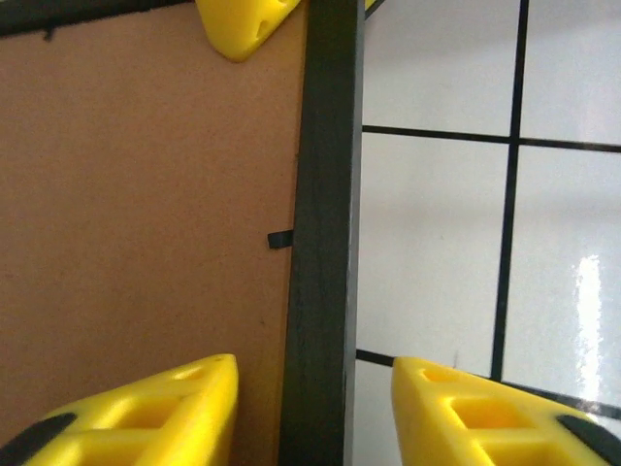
**Left or right: which way must the jaws travel to line up with the plain brown backing board @ [149, 148]? Format: JSON**
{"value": "left"}

**What's the distance from the claw tips to the black bar @ [320, 349] in inches? Format: JSON**
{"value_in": 0.5}

**How far is the plain brown backing board @ [149, 148] beyond where the jaws currently end, along the gripper axis in inches? Format: JSON**
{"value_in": 1.9}

